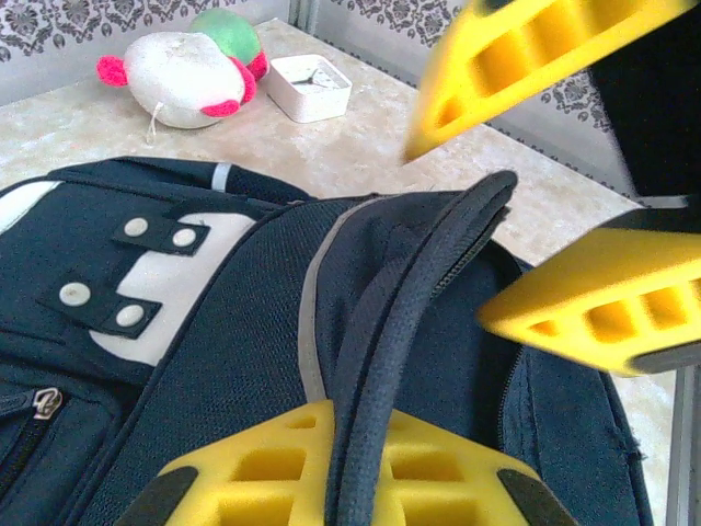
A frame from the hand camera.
**Which one is closer to the lens, the spot at (181, 168) or the spot at (142, 256), in this image?**
It looks like the spot at (142, 256) is nearer.

**depth from camera for the spot at (679, 475)**
The spot at (679, 475) sits about 33.6 cm away.

**Okay, the spot at (130, 171) versus the spot at (119, 128): which one's closer to the camera?**
The spot at (130, 171) is in front.

**I need the actual distance from the spot at (211, 174) to the spot at (679, 475), not the on-screen one.**
roughly 43.5 cm

**Pick the nearer of the spot at (211, 174) and the spot at (346, 22).**
The spot at (211, 174) is the nearer one.

